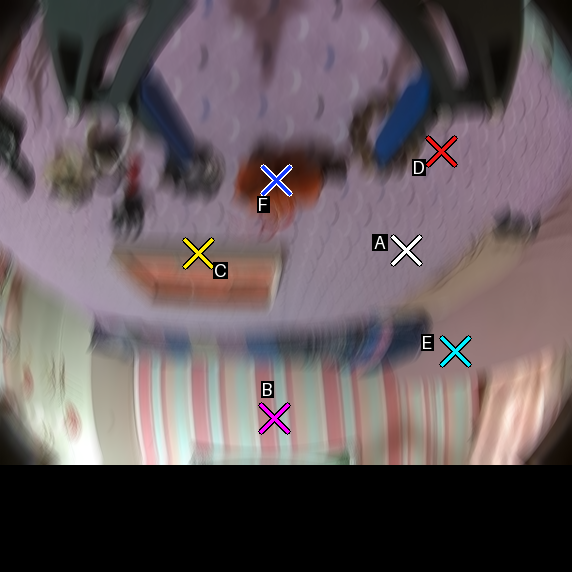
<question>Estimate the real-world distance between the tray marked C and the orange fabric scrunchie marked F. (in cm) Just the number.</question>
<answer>22.6</answer>
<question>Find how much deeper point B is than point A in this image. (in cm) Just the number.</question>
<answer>83.8</answer>
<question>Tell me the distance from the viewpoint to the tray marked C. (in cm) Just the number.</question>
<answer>35.7</answer>
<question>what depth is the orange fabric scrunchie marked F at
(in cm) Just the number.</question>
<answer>20.4</answer>
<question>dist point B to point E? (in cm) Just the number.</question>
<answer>140.3</answer>
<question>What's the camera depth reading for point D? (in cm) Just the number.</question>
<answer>21.9</answer>
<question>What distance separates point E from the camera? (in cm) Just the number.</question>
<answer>83.9</answer>
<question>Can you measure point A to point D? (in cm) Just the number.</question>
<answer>27.0</answer>
